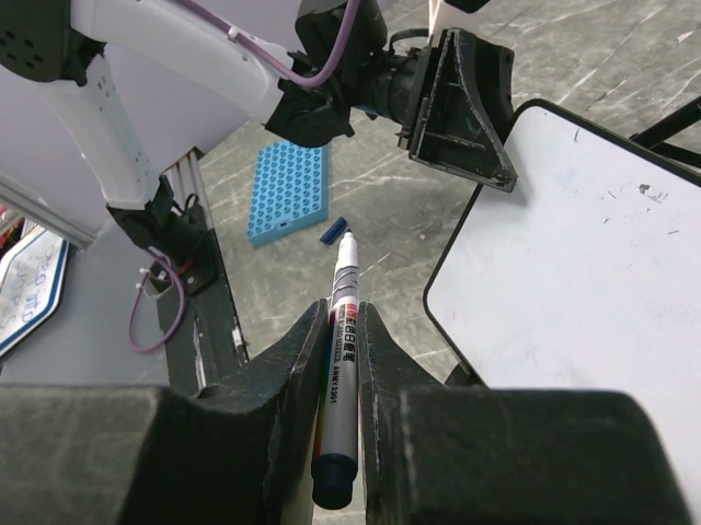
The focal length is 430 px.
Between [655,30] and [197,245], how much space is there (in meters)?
0.665

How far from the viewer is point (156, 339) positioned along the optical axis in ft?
2.043

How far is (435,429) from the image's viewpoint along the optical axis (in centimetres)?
3.3

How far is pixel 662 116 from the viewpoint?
428 millimetres

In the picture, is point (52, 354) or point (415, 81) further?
point (52, 354)

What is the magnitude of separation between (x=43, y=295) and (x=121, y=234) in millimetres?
190

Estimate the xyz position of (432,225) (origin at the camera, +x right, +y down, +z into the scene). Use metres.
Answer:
(0.084, -0.040, 0.495)

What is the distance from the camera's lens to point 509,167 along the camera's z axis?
30.9 cm

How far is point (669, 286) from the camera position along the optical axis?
237mm

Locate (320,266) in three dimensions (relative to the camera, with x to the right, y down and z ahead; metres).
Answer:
(-0.049, 0.008, 0.546)

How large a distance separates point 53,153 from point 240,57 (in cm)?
60.7

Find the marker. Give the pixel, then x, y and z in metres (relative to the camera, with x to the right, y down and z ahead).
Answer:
[347, 268], at (-0.004, 0.003, 0.173)

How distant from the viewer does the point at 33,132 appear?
750 millimetres

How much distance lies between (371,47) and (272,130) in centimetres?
12.9

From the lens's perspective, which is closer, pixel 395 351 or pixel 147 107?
pixel 395 351

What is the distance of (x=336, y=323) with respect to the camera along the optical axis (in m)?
0.139

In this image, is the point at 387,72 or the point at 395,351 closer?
the point at 395,351

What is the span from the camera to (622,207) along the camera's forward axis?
0.259 meters

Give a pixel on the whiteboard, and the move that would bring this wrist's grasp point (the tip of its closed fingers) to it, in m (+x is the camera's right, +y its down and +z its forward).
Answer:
(592, 252), offset (0.156, -0.024, 0.127)
